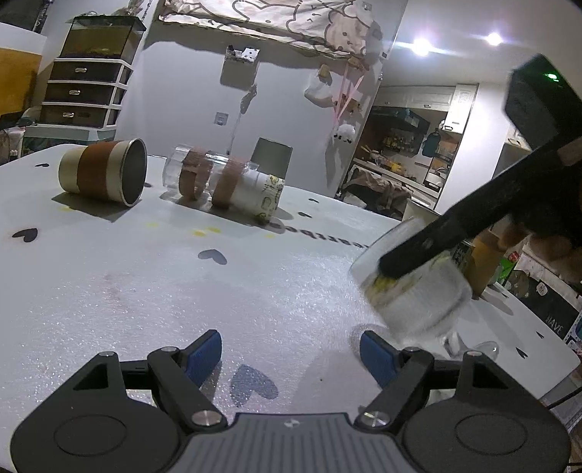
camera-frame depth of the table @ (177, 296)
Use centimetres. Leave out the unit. 19.8
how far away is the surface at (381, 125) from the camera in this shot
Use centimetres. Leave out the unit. 351.3
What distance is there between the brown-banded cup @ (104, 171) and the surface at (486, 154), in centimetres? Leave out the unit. 221.8
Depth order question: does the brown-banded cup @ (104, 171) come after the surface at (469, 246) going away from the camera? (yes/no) no
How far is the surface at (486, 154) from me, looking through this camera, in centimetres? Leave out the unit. 167.2
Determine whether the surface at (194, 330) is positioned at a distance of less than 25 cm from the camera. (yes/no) yes
